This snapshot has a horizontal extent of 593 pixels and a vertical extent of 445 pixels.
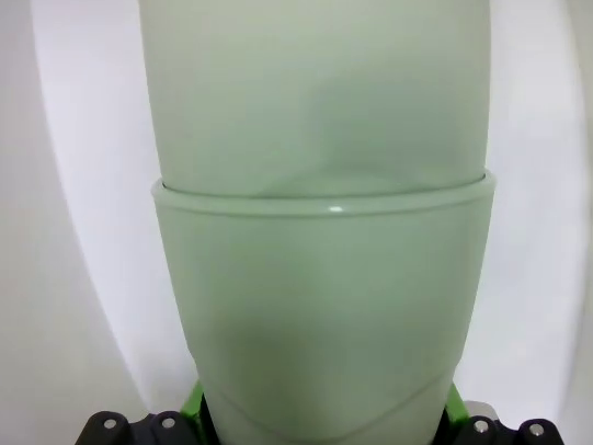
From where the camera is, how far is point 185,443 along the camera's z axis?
0.263 ft

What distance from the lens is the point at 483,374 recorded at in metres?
0.213

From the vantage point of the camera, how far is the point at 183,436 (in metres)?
0.082

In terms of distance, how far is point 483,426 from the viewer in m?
0.083

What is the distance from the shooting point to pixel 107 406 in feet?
0.698
